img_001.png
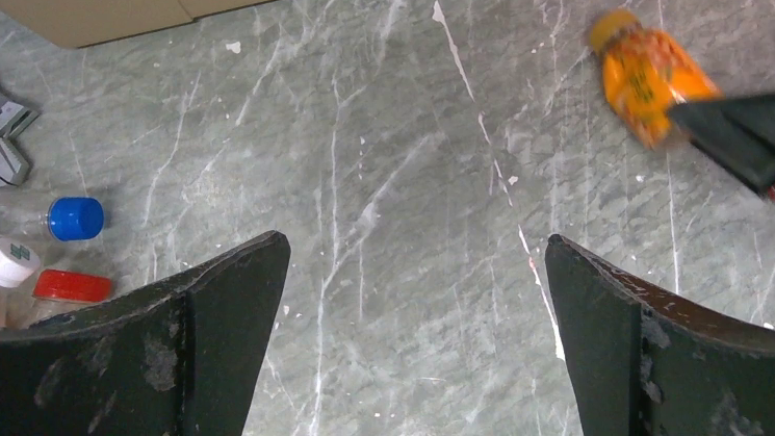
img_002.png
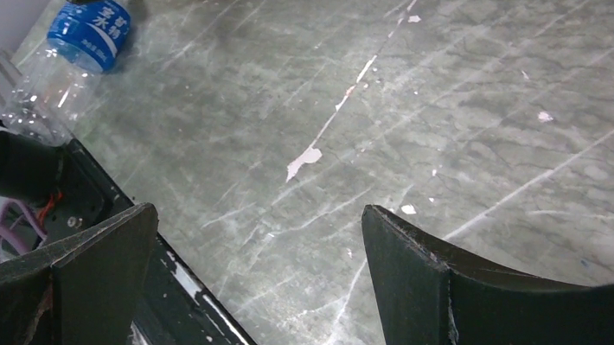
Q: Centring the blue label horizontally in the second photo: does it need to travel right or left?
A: right
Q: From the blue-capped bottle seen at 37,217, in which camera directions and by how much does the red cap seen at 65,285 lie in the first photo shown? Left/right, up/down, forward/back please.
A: right 49 millimeters, down 43 millimeters, back 34 millimeters
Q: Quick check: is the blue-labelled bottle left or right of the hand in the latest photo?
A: left
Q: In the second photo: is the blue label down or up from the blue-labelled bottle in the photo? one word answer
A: up
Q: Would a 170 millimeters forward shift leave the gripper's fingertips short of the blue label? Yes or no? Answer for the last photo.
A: yes
